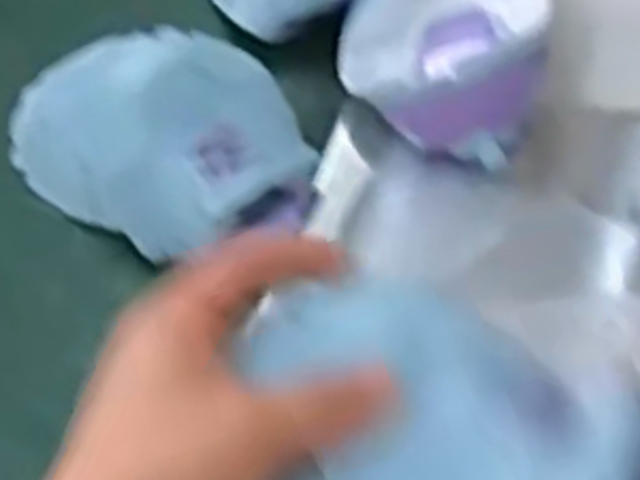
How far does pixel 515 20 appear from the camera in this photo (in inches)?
30.83

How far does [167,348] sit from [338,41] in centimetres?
46.2

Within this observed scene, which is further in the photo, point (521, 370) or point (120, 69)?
point (120, 69)

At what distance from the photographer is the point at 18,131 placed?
32.01 inches

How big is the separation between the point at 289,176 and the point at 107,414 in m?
0.393

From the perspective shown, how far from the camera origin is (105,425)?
36.9 centimetres

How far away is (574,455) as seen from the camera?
393mm

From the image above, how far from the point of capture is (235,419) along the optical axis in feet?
1.207

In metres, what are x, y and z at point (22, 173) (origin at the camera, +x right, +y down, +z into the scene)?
(-0.183, -0.041, 0.804)

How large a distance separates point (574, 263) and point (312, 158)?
15.8 cm

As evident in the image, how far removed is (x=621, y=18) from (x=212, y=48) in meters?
0.253

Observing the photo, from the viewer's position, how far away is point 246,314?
16.35 inches

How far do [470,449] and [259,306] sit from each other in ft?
0.259

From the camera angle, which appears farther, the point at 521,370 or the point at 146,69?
the point at 146,69

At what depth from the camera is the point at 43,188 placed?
2.606ft

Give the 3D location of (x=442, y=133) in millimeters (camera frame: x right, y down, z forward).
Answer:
(69, -60, 761)

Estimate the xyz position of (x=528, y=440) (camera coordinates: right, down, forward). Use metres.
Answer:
(0.061, 0.059, 0.396)

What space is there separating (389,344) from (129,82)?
382 millimetres

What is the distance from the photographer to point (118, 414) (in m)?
0.370

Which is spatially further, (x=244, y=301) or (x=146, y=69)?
(x=146, y=69)

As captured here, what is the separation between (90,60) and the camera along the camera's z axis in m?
0.771
